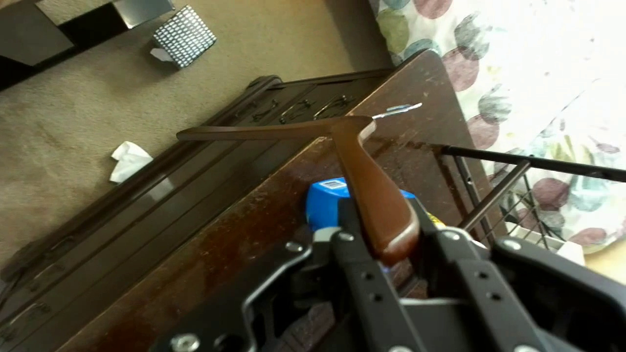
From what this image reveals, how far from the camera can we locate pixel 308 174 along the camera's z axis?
0.492 metres

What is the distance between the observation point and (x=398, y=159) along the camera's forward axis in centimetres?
56.6

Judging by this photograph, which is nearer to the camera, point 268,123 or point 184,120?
point 268,123

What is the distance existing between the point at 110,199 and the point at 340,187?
2.805 ft

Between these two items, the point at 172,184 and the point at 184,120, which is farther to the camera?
the point at 184,120

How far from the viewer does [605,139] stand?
1103mm

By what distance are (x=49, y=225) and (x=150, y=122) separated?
0.420 metres

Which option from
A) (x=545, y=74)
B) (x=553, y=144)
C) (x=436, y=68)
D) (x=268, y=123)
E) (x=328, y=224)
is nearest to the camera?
(x=328, y=224)

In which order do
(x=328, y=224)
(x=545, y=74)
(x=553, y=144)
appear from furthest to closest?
(x=545, y=74)
(x=553, y=144)
(x=328, y=224)

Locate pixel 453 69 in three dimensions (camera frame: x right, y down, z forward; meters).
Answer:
(0.432, -0.343, 1.126)

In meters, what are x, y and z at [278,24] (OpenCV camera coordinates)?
(-0.132, -0.543, 1.260)

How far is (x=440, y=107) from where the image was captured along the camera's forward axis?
58.5 cm

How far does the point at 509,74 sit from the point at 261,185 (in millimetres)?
1140

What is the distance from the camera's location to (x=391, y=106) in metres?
0.542

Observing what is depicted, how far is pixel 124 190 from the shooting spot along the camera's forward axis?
3.439ft

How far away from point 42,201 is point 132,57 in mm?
501

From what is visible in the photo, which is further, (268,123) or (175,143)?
(175,143)

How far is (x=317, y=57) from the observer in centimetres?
134.9

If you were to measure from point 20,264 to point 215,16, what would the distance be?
36.73 inches

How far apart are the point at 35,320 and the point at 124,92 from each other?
0.737 m

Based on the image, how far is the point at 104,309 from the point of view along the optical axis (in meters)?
0.414

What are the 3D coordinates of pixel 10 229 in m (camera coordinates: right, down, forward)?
(-0.875, 0.145, 1.031)

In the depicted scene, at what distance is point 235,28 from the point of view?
1.201m
